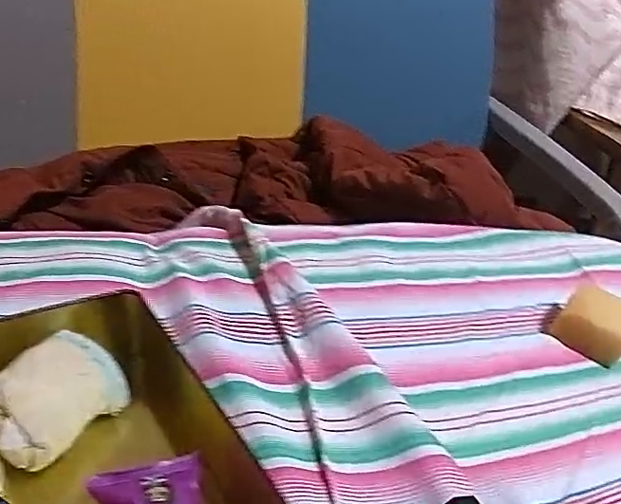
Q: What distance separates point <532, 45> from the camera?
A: 106.2 cm.
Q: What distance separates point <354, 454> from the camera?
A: 31.4 cm.
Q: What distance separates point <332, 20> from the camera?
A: 96.0 cm.
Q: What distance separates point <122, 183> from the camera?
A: 70.2 cm.
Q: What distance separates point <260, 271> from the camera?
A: 44.0 cm.
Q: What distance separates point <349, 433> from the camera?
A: 32.7 cm.
